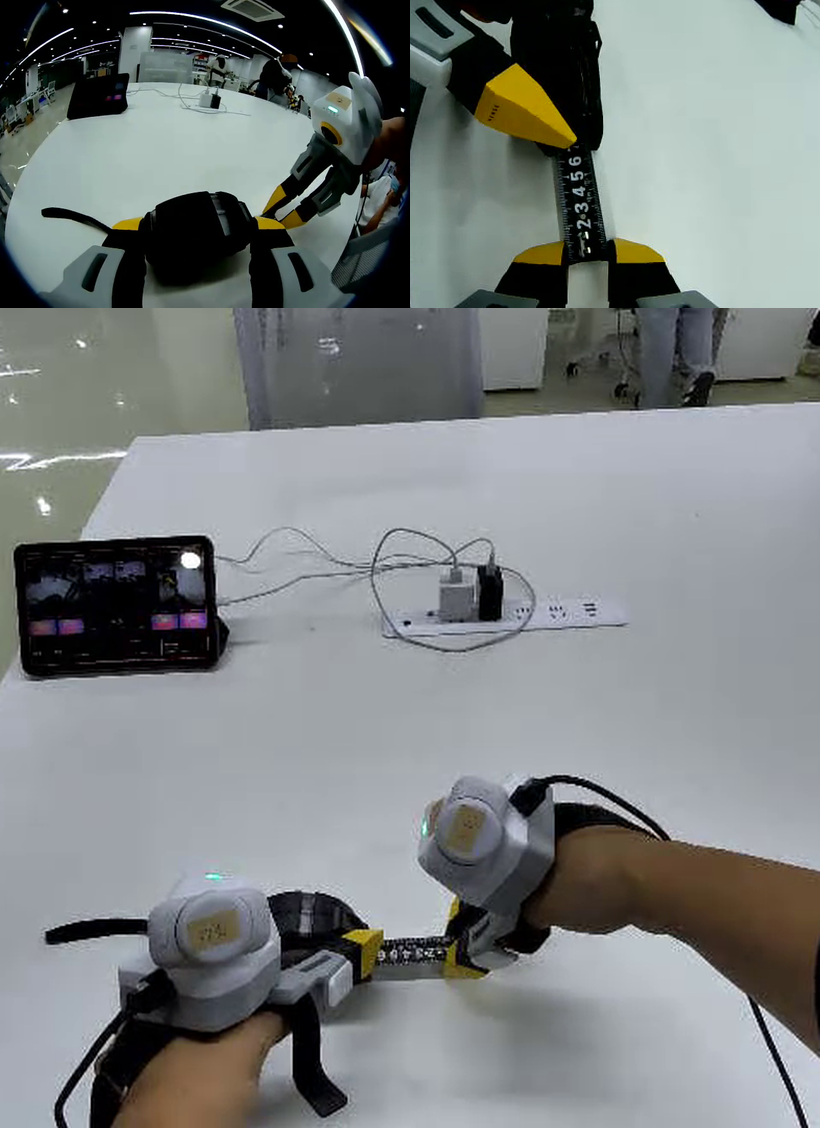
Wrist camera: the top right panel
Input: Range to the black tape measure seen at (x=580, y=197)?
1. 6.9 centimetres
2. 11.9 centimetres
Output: 2
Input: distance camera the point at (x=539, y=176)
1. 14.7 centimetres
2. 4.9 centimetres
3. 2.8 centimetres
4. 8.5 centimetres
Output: 1
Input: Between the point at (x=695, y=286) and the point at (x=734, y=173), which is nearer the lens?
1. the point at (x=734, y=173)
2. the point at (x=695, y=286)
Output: 2
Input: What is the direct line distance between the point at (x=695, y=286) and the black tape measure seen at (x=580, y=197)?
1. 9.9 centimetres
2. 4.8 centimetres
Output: 1
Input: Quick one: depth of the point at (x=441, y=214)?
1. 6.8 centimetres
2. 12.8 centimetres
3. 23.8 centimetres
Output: 2
